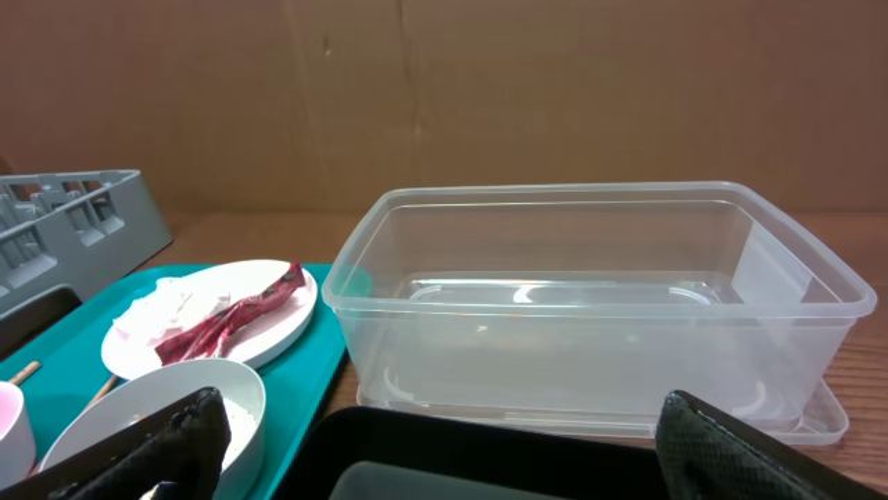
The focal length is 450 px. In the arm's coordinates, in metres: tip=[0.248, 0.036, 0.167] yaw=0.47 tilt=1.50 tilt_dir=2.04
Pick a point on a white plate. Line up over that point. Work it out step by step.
White plate: at (244, 278)
Where the gripper would land: below the picture
Gap right in the picture ≈ -0.227 m
Gap up in the picture ≈ 0.345 m
Picture right, in the arm's axes = (cos(yaw), sin(yaw)) = (cos(0.47), sin(0.47)) = (0.892, 0.453)
Picture up, in the arm's axes = (-sin(yaw), cos(yaw)) = (-0.453, 0.892)
Move = gap right · picture right + gap up · picture up = -0.227 · (0.892, 0.453) + 0.345 · (-0.453, 0.892) = (-0.359, 0.205) m
Goal = tip + move = (0.248, 0.036) + (-0.359, 0.205) = (-0.111, 0.241) m
Distance to move = √((-0.359)² + 0.205²) = 0.413 m
Already lined up (within 0.02 m)? 0.413 ≥ 0.02, so no
